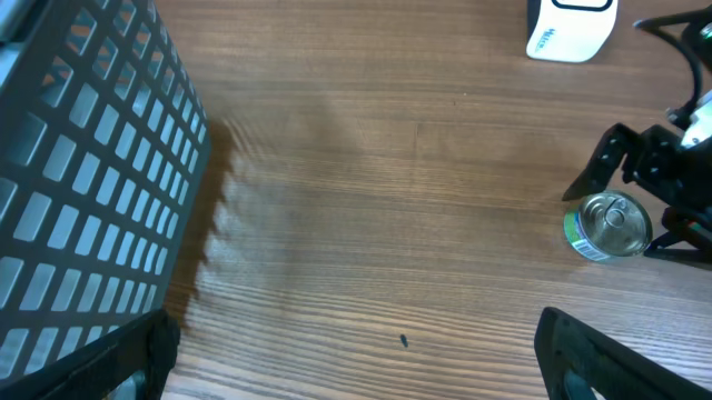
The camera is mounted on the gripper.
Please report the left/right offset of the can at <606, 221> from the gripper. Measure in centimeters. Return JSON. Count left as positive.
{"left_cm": -26.0}
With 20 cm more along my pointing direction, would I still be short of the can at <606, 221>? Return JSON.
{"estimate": true}
